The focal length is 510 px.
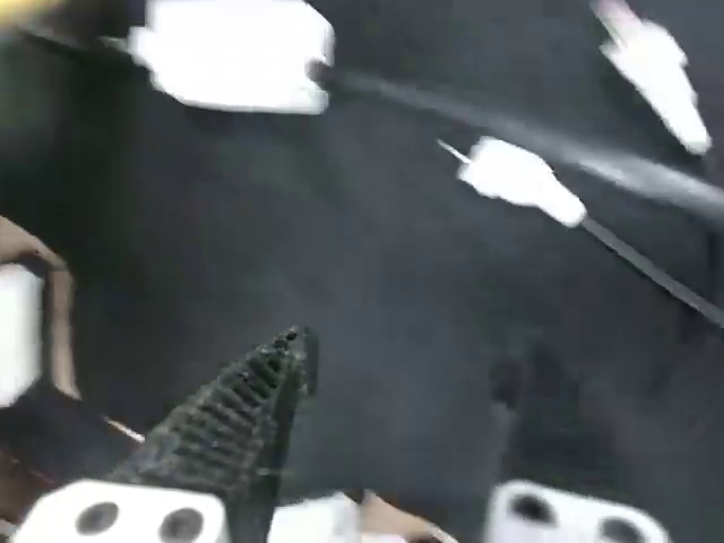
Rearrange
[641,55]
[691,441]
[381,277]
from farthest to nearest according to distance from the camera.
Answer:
[691,441] > [381,277] > [641,55]

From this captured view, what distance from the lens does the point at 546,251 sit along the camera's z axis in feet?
0.647

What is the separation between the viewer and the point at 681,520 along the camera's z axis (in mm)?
244

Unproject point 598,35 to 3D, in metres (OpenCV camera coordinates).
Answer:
(0.080, -0.075, 0.169)

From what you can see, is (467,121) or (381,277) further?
(381,277)

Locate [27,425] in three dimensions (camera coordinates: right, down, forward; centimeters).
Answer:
(-15.1, 7.5, 23.8)

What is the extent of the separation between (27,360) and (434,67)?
0.197 metres

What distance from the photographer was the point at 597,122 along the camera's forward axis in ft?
0.588

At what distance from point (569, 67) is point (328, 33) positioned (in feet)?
0.267

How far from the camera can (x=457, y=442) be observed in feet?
0.759

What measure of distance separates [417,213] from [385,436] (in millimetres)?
104

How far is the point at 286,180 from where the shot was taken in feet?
0.625

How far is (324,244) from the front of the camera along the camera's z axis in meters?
0.200

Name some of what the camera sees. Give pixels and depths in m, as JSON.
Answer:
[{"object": "pronged plug", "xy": [520, 182], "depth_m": 0.185}]

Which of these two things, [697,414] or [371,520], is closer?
[697,414]

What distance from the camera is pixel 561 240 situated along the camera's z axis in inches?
7.69

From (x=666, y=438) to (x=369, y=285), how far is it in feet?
0.490

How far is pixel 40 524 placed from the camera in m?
0.071
